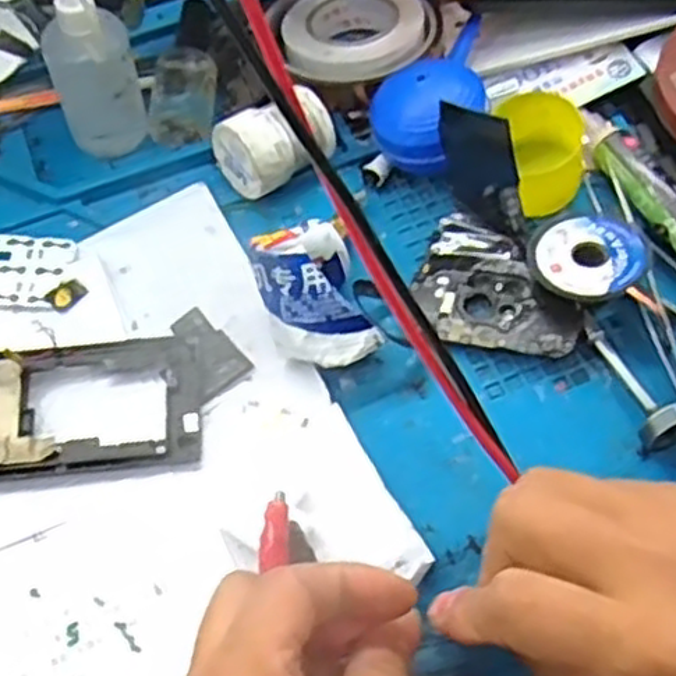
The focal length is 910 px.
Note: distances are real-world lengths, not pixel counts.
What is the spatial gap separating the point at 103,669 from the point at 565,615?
15.6 cm

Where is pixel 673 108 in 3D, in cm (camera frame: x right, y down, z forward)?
(13.8, -9.5, 37.1)

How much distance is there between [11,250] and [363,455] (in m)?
0.17

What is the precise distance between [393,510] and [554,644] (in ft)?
0.30

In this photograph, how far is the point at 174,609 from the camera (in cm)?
31.4

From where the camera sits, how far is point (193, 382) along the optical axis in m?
0.36

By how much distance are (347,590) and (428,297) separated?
0.14 m

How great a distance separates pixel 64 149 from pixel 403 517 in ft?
0.78

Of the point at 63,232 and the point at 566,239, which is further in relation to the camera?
the point at 63,232

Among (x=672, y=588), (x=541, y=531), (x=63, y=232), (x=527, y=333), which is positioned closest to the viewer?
(x=672, y=588)

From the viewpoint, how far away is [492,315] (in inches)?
14.12

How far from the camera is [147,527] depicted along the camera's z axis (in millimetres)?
327

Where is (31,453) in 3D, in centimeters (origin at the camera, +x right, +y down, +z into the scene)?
(-11.3, 4.3, 33.9)

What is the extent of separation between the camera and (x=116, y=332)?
0.37 m

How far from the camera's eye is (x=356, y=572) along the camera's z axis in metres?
0.27

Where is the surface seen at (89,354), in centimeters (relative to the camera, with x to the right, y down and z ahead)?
(-9.7, 0.7, 35.8)

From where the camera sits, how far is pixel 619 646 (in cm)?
23.6

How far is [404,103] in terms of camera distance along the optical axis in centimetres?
37.4

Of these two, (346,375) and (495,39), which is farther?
(495,39)

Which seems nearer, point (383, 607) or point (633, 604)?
point (633, 604)

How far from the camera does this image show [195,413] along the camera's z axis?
34.8 cm

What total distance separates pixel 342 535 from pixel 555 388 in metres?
0.10

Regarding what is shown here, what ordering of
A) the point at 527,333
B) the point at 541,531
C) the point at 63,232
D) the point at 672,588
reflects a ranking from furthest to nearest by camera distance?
1. the point at 63,232
2. the point at 527,333
3. the point at 541,531
4. the point at 672,588
